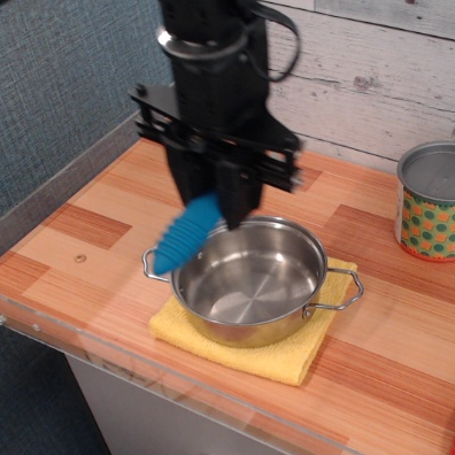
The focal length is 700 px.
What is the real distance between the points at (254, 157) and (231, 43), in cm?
6.2
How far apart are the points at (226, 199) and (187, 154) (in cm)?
3.1
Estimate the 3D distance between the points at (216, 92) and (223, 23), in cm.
3.3
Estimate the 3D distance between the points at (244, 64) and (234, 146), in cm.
4.1
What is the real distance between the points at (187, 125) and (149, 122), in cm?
4.1
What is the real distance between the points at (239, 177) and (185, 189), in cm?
4.5
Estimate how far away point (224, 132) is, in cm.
34.9
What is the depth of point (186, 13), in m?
0.308
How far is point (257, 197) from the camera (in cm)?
39.8
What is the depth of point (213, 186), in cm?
41.1
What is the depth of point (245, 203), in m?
0.375
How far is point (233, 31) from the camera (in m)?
0.325
